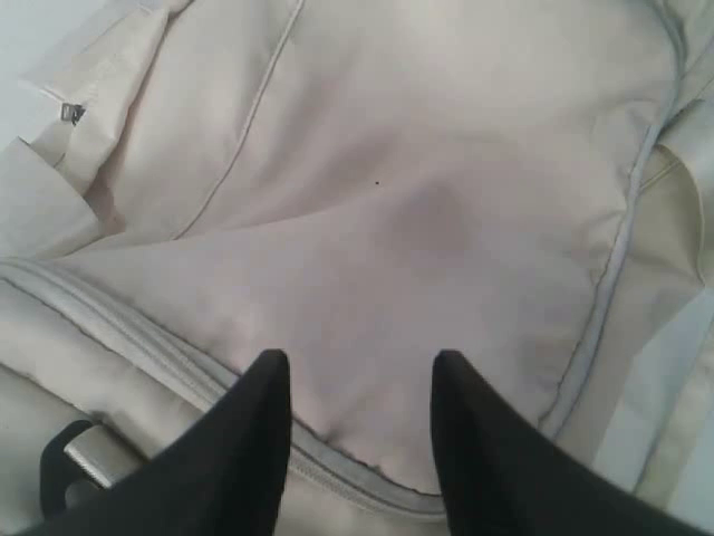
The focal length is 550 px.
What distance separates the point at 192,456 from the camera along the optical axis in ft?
0.25

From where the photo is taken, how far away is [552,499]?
0.07 meters

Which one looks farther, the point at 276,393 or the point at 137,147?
the point at 137,147

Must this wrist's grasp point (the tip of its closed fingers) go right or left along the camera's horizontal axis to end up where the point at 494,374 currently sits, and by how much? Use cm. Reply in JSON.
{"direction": "right", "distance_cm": 6.3}

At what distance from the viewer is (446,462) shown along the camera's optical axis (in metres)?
0.10

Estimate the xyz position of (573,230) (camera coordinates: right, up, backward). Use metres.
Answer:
(0.115, 0.007, -0.289)

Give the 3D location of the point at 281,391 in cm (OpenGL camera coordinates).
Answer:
(-1.4, -2.8, -10.4)

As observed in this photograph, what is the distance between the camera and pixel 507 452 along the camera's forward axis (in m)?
0.08

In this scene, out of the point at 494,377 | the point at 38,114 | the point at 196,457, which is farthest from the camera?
the point at 38,114

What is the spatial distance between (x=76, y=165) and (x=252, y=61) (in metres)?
0.12

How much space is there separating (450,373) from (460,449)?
0.01 meters

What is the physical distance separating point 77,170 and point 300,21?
155mm

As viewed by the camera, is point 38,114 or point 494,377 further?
point 38,114

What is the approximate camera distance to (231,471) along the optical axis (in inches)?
2.85

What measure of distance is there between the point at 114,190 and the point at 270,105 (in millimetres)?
104

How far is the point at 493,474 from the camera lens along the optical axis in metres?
0.07

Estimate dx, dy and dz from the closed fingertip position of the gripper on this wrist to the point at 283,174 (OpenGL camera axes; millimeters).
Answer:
(-41, 70, -186)

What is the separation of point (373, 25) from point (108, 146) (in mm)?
169

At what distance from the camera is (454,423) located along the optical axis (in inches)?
3.83

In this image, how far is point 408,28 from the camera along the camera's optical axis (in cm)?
32.2

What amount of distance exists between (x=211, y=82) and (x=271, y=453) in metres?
0.26

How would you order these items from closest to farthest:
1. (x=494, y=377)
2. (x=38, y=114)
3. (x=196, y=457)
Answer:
(x=196, y=457) < (x=494, y=377) < (x=38, y=114)

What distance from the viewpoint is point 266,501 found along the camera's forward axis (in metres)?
0.09

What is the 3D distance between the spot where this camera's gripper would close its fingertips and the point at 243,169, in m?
0.21

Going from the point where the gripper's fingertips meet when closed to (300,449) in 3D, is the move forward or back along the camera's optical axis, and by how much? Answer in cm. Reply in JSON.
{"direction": "forward", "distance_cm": 11.1}

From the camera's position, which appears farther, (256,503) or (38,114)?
(38,114)

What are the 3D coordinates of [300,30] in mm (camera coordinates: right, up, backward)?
(-32, 125, -326)
